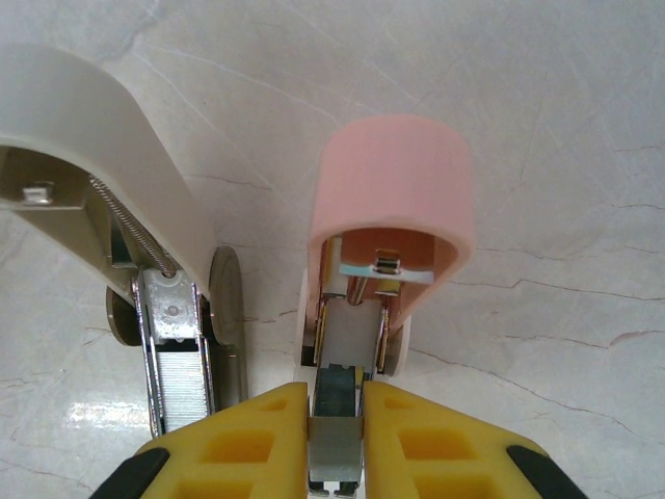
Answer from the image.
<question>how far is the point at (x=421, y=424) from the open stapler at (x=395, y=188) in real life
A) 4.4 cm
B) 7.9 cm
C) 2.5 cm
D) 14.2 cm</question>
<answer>A) 4.4 cm</answer>
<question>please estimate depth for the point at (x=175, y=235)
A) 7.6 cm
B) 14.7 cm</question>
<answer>A) 7.6 cm</answer>
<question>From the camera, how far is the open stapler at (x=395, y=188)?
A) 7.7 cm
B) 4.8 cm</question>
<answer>B) 4.8 cm</answer>
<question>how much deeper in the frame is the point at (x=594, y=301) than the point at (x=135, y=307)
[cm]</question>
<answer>2.1 cm</answer>
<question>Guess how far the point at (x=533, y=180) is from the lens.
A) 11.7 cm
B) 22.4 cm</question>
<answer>A) 11.7 cm</answer>
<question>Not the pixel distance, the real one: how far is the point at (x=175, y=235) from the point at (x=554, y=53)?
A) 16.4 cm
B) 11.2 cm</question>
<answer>B) 11.2 cm</answer>
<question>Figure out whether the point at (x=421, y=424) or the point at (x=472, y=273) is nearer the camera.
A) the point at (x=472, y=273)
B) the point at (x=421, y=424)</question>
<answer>B) the point at (x=421, y=424)</answer>
